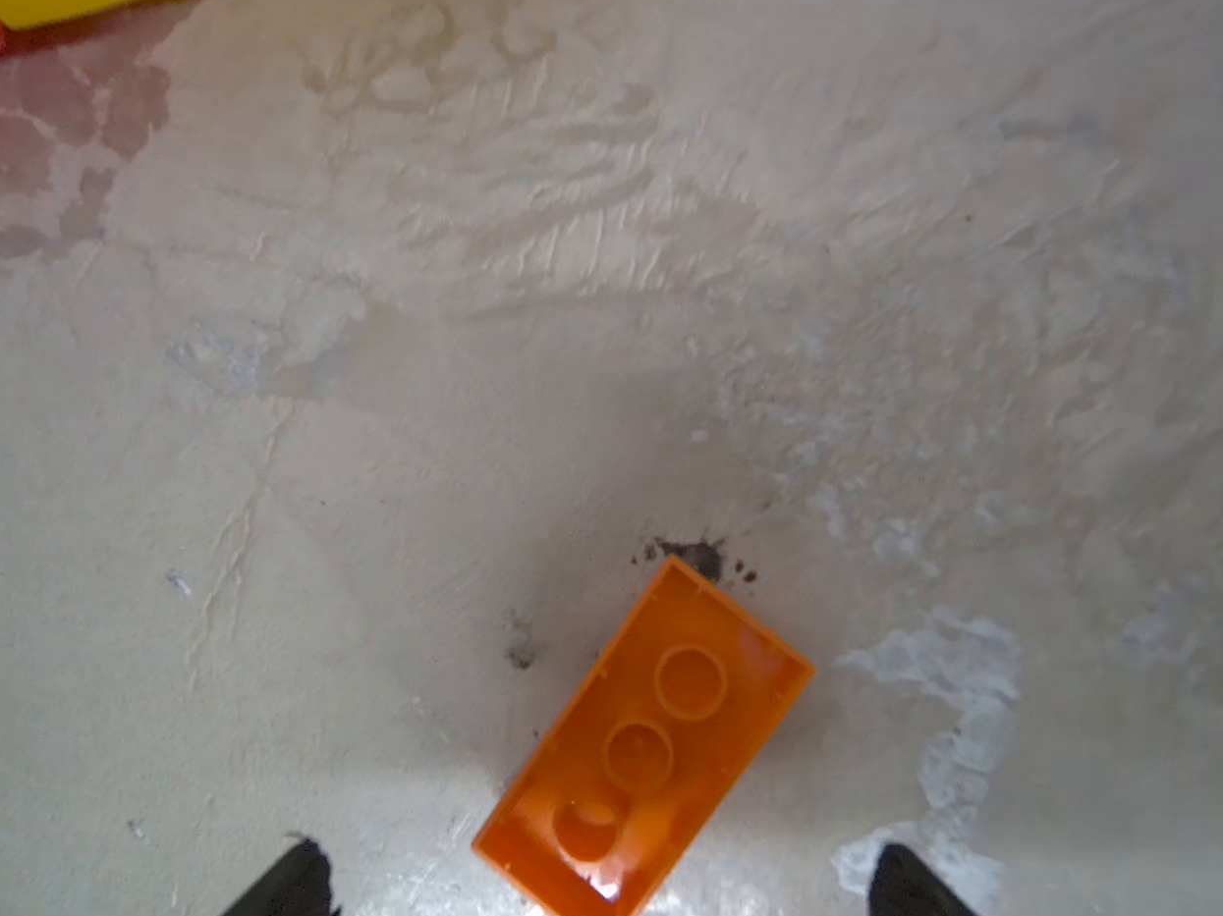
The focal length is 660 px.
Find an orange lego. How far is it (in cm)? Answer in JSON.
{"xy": [686, 695], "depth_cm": 12.5}
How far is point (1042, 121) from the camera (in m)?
0.127
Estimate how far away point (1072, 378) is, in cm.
12.7
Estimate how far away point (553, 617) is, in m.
0.139
